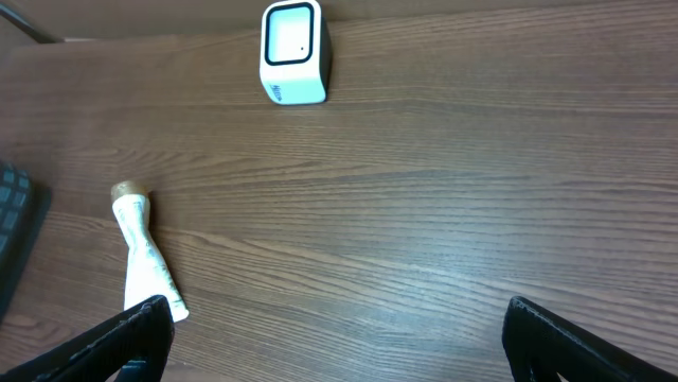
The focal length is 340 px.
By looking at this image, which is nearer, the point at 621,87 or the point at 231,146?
the point at 621,87

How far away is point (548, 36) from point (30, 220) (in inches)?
33.45

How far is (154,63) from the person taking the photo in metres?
0.654

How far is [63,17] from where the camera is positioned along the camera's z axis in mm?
737

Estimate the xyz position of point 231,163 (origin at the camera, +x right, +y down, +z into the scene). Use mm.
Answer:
(-156, -38, 513)

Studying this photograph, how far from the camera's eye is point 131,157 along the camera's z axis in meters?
0.575

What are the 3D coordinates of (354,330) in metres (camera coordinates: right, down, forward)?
(0.021, 0.157, 0.382)

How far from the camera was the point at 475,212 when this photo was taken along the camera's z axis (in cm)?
39.2

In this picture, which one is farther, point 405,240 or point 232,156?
point 232,156

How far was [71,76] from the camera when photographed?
2.341ft

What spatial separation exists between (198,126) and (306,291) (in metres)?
0.328

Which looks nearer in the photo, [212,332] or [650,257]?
[650,257]

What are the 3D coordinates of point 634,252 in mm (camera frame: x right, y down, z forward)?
(296, 62, 338)

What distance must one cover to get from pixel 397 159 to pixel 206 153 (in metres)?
0.297

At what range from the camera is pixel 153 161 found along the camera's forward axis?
0.559 meters

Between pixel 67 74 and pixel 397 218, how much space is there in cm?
76.2

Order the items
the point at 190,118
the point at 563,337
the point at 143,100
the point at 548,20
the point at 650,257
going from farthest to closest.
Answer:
1. the point at 143,100
2. the point at 190,118
3. the point at 548,20
4. the point at 650,257
5. the point at 563,337

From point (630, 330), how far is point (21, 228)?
838 mm

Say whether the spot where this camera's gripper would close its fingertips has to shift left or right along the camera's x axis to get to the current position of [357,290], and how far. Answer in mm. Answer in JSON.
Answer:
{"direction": "right", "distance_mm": 25}

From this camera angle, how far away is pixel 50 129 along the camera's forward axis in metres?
0.665

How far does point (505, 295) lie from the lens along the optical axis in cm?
35.4

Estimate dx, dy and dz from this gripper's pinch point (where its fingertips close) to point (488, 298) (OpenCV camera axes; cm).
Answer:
(16.0, 7.9, 26.2)

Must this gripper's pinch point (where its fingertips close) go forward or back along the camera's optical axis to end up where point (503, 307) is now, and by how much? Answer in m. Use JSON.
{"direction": "forward", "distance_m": 0.256}

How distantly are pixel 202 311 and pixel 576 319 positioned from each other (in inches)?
16.53

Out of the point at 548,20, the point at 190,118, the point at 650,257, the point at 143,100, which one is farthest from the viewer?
the point at 143,100

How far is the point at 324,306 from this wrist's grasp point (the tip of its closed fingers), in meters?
0.322

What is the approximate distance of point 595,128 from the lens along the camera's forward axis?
390 mm
